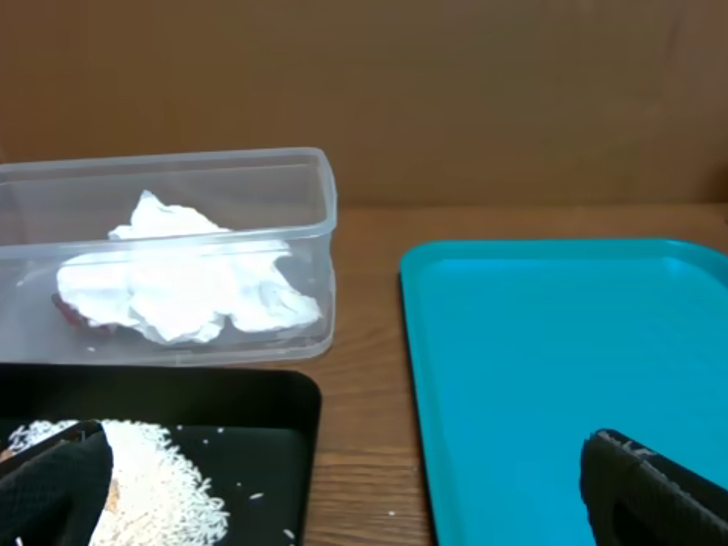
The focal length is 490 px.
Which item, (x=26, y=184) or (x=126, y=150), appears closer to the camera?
(x=26, y=184)

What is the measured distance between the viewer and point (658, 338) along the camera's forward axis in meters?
0.387

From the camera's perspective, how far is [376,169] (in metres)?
0.603

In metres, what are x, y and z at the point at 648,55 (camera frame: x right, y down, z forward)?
(0.307, -0.235, 0.537)

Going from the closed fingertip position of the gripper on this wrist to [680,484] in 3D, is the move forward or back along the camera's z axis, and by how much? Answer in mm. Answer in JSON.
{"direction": "back", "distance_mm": 23}

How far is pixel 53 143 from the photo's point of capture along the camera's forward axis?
23.15 inches

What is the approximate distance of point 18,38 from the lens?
1.735 feet

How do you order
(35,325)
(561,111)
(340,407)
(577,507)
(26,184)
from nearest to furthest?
1. (577,507)
2. (340,407)
3. (35,325)
4. (26,184)
5. (561,111)

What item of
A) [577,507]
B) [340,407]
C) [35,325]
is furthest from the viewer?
[35,325]

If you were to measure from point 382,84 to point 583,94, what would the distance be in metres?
0.225

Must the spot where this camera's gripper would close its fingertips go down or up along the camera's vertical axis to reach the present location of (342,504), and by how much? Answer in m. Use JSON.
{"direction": "down", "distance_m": 0.091}

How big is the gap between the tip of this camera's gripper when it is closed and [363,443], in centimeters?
21.8

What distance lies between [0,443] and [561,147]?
601 mm

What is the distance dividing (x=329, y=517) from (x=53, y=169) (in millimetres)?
408

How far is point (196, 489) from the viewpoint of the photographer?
270mm

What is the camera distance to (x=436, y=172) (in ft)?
1.982

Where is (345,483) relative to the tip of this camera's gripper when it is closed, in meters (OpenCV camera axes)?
(-0.007, 0.084, 0.182)

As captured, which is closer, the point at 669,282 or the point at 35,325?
the point at 35,325

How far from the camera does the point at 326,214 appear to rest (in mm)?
335

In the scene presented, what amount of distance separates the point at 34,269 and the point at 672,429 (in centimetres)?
42.5

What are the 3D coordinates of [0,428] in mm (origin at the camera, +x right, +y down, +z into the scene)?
(-233, 100, 305)

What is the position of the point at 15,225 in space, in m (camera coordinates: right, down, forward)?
(-0.336, -0.046, 0.462)

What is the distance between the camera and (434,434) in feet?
0.974

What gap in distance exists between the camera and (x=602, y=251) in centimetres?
49.9

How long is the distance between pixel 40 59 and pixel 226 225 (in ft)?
0.988

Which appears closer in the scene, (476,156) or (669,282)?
(669,282)

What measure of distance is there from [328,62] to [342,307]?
0.284 meters
